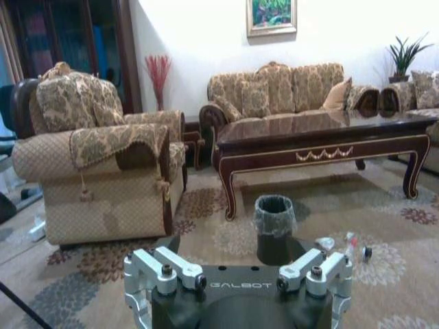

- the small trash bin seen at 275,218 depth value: 4.1 ft
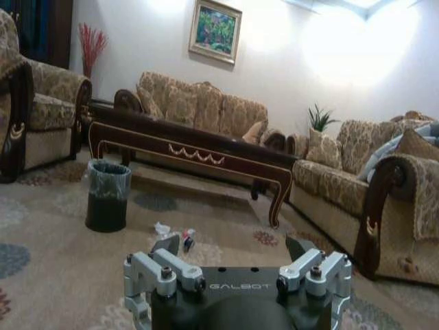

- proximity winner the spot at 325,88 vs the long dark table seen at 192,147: the long dark table seen at 192,147
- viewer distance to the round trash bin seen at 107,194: 4.0 ft
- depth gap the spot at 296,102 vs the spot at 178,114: 2.3 ft
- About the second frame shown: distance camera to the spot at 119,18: 11.1 ft
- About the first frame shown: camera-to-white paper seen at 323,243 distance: 4.6 ft
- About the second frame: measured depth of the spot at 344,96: 12.9 ft
